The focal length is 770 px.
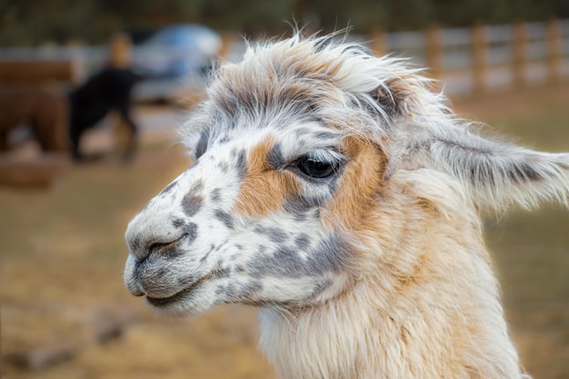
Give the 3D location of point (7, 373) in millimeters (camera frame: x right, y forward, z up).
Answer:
(-1768, 4934, -1173)

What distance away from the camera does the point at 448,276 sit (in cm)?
240

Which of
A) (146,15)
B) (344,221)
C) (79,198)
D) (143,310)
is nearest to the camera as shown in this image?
(344,221)

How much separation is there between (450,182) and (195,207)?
82 cm

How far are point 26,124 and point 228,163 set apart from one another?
5.63m

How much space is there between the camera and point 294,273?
2363mm

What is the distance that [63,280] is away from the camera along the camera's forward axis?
7.00 meters

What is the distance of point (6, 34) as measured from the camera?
5789 mm

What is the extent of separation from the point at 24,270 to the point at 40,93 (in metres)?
1.81

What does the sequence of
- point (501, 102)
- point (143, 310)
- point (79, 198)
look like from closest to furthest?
point (143, 310) < point (79, 198) < point (501, 102)

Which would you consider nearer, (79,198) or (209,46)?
(79,198)

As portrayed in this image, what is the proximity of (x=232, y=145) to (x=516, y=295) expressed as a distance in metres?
4.35

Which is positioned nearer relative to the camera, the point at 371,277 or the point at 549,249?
the point at 371,277

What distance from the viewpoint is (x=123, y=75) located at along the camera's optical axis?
13547 millimetres

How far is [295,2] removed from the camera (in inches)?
831

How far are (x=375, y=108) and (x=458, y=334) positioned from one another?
765 millimetres

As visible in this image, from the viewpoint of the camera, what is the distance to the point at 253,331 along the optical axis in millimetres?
5680

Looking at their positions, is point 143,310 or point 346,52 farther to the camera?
point 143,310

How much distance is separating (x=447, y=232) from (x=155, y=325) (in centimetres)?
374

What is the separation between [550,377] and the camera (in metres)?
4.61

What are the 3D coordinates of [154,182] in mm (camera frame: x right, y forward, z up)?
(-1955, 11656, 110)

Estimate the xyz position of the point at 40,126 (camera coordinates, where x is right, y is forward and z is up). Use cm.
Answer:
(-259, 819, 66)

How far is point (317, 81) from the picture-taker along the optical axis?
2541 mm
